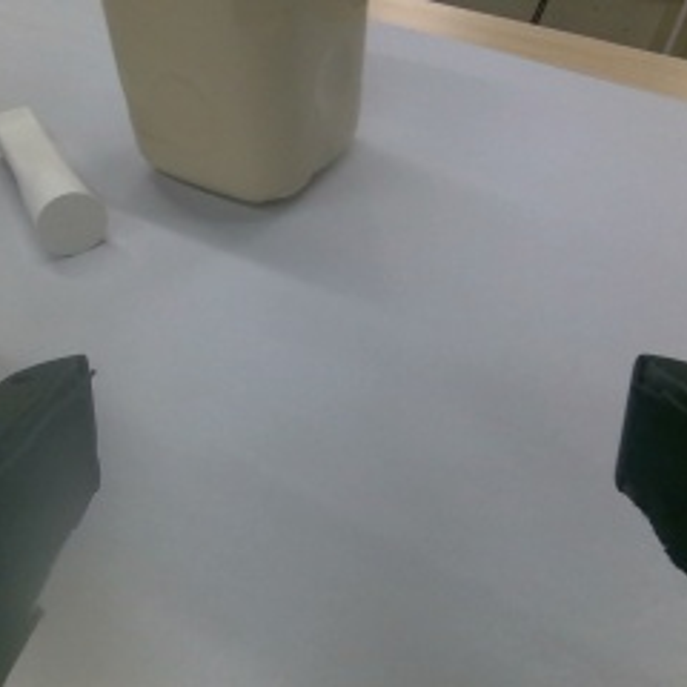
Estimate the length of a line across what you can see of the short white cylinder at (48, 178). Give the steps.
Physical size ~ 2.2 cm
Opposite edges: (19, 191), (71, 169)
Size in pixels = sqrt((71 - 19)**2 + (191 - 169)**2) = 56 px
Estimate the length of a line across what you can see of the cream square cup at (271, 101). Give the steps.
Physical size ~ 9.5 cm
Opposite edges: (127, 101), (359, 101)
Size in pixels = 359 - 127 = 232 px
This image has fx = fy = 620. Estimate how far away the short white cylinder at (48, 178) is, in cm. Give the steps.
Distance from the camera = focal length * physical size / size in pixels = 620 * 2.2 / 56 = 24.4 cm
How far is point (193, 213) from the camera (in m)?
0.258
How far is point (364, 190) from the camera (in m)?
0.267
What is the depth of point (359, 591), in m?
0.156
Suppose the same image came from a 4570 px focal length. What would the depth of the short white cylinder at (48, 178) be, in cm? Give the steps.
Distance from the camera = focal length * physical size / size in pixels = 4570 * 2.2 / 56 = 179.5 cm
